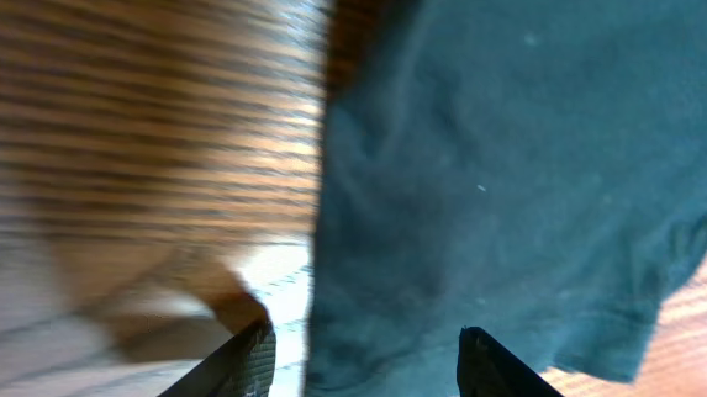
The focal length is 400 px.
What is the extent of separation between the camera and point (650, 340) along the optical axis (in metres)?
0.16

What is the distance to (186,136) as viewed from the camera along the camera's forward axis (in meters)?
0.07

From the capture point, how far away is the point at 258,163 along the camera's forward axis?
3.07 inches

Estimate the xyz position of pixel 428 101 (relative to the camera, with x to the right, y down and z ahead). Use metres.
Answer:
(0.016, -0.020, 0.083)

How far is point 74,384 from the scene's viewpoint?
86 mm

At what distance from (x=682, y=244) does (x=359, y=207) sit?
128mm

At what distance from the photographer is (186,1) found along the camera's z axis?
0.06 m

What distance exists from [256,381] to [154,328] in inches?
0.97

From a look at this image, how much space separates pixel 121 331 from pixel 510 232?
0.312ft

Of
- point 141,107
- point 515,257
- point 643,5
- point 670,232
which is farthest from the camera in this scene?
point 670,232

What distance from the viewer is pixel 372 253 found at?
0.10 m

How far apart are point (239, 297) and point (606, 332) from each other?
0.14m

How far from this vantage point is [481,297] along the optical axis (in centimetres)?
11.4

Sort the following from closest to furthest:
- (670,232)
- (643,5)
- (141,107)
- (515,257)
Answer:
(141,107)
(643,5)
(515,257)
(670,232)

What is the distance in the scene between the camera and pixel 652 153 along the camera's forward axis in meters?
0.11

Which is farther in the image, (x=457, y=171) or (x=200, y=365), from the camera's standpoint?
(x=457, y=171)

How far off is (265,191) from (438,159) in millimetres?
38

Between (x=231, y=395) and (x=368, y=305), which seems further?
(x=368, y=305)

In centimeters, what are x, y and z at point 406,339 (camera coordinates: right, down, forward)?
(1.5, 3.9, 11.1)

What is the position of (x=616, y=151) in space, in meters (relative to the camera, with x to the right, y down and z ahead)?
(0.072, -0.013, 0.107)

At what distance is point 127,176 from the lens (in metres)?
0.07
